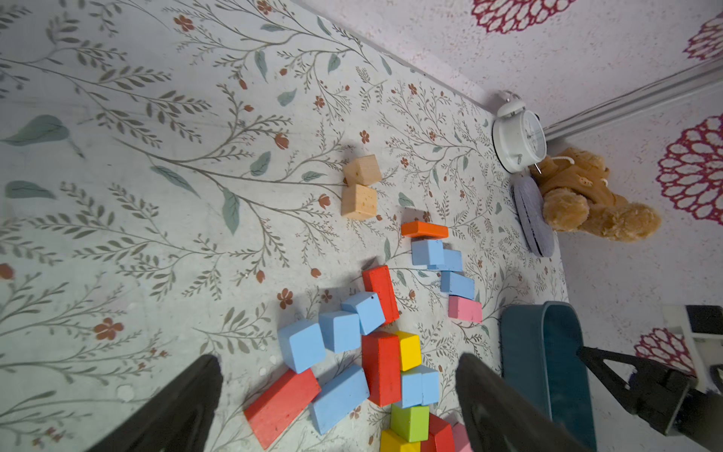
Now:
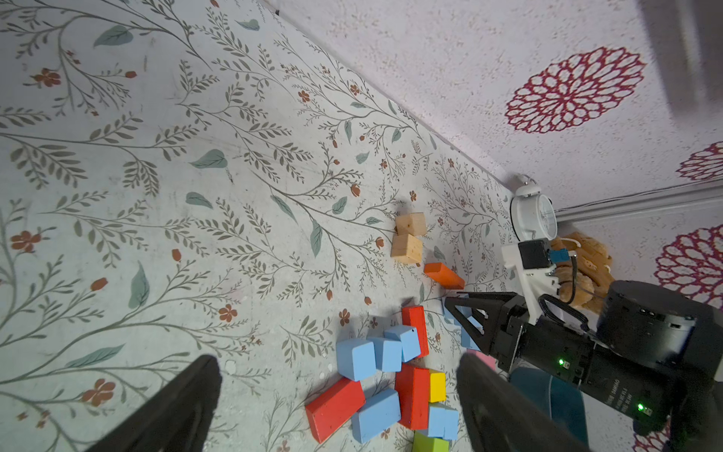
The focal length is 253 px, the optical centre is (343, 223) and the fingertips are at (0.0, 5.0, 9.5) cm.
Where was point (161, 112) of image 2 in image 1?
out of view
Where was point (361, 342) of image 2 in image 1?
[304, 326]
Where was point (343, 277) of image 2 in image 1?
[278, 251]
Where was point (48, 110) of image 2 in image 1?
out of view
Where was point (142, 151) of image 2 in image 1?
out of view
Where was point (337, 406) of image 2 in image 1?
[284, 403]
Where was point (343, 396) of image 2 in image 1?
[290, 390]
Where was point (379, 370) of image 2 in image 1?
[331, 351]
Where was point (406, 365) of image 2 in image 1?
[367, 337]
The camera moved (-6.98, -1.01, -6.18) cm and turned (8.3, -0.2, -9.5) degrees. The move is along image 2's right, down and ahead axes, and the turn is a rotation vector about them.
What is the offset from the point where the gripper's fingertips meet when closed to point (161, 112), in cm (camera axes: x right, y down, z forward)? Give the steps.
Match in image 1: out of view, so can't triangulate
Depth by eye: about 22.6 cm
Right of the camera: about -16.2 cm
Down from the camera: about -9.4 cm
From the fingertips = (right, down, depth) - fingertips = (-16.2, -9.4, 22.6) - (0.0, 5.0, 9.5) = (-16.2, -14.4, 13.1) cm
Between the fingers? no
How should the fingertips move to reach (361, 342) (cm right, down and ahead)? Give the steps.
Match in image 1: (304, 326)
Lens distortion: small
Corrected for the turn = (304, 326) rotated by (-8.3, 0.2, 9.5) degrees = (281, 363)
Disparity in x = 281 - 361 = -80 px
Pixels from centre = 281 - 343 = -62 px
Depth = (focal length * move right - pixels from centre * move ahead) / disparity = (253 * (-6.98) - (-62) * (-6.18)) / (-80) = (-1765.94 - 383.16) / (-80) = -2149.1 / (-80) = 26.9 cm
Right of the camera: about 1.9 cm
Down from the camera: about 11.9 cm
From the fingertips = (right, down, depth) - fingertips = (1.9, 11.9, 26.9) - (0.0, 5.0, 9.5) = (1.9, 6.9, 17.4) cm
Between the fingers? no
